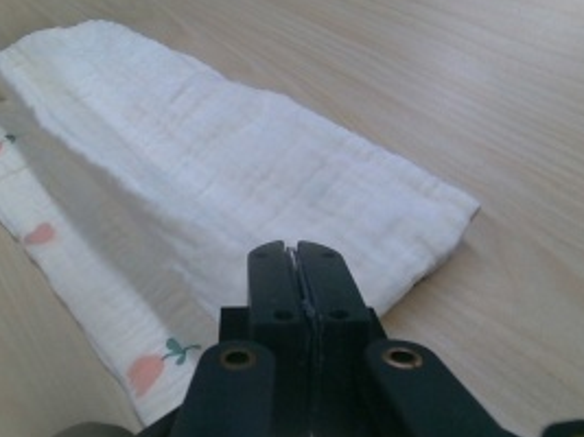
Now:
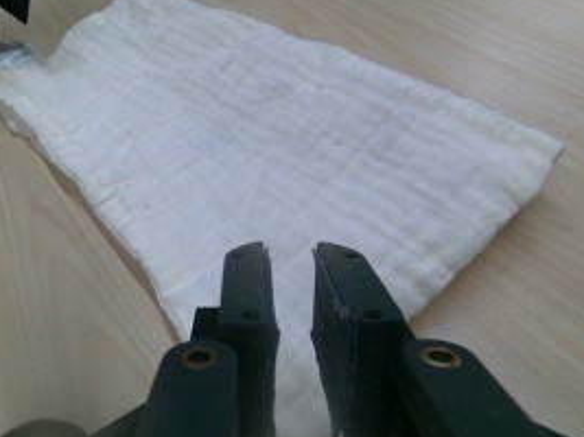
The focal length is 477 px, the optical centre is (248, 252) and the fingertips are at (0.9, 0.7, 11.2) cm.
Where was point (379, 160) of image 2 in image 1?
[312, 207]
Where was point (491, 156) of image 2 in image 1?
[414, 209]
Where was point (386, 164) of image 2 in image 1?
[318, 212]
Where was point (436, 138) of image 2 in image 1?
[365, 188]
